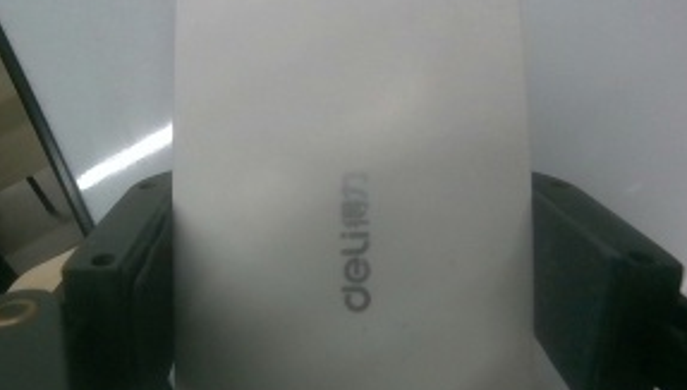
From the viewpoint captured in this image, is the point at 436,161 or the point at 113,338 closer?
the point at 113,338

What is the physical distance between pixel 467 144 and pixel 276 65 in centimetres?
3.5

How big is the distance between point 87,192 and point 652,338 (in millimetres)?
106

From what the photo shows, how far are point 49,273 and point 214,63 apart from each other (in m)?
0.37

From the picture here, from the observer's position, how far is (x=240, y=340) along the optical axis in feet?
0.28

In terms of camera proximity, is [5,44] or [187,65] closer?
[187,65]

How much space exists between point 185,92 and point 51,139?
0.04 meters

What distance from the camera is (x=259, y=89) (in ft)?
0.28

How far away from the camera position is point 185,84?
0.09 m

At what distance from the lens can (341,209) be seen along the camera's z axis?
87 mm

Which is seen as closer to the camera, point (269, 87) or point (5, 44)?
point (269, 87)

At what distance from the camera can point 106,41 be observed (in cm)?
11.0

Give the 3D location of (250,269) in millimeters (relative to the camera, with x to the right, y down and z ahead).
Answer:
(-15, 12, 85)

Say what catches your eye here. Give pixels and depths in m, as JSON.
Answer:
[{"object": "close-up eraser", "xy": [345, 183], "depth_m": 0.087}]

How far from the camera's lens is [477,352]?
8.9 centimetres

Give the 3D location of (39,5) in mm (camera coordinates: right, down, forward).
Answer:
(-67, -42, 107)

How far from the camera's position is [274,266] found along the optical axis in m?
0.09

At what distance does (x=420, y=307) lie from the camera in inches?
3.47
